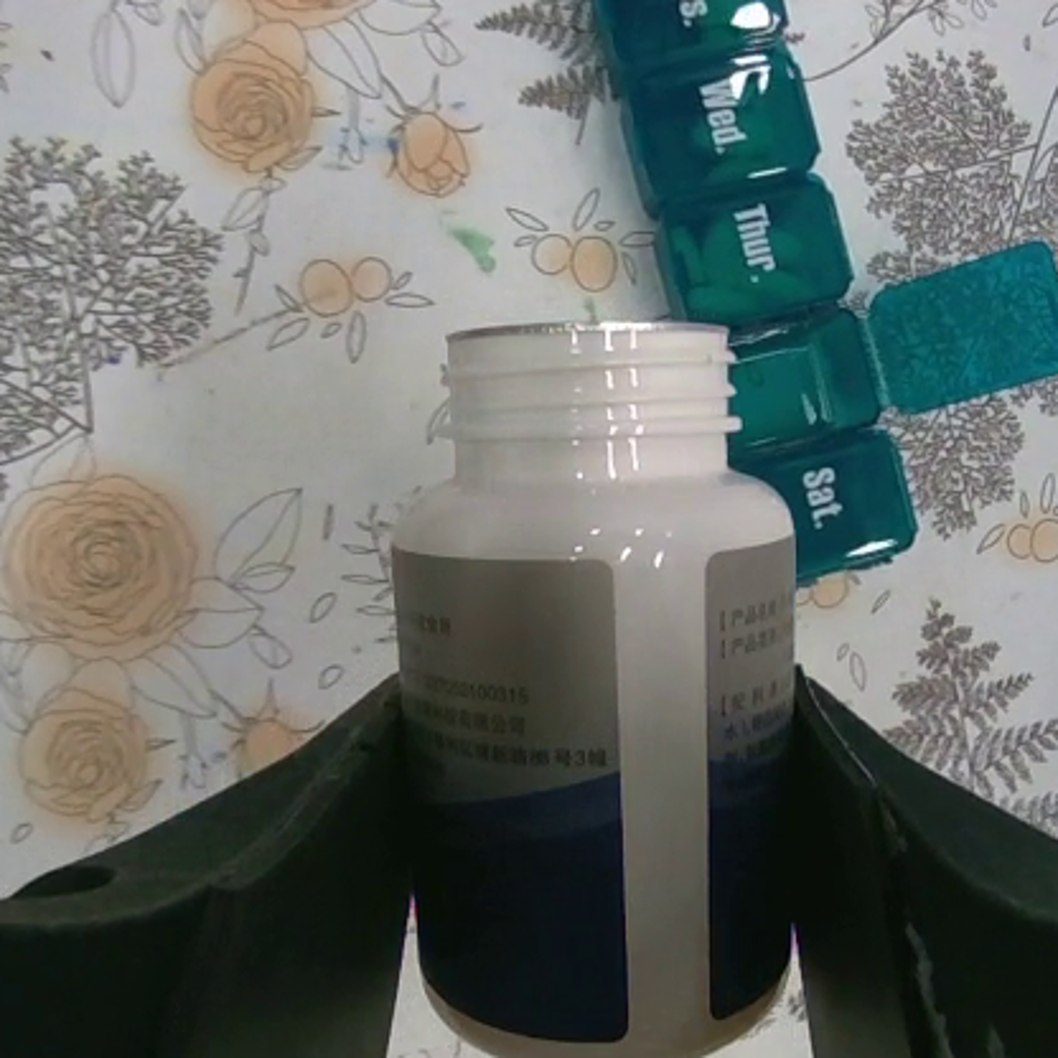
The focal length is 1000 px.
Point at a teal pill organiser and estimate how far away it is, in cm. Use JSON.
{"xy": [710, 125], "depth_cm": 21.3}
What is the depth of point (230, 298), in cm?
21.8
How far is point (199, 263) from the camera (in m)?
0.217
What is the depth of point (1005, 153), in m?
0.250
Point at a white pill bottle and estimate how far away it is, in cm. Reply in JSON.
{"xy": [593, 583], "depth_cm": 10.5}
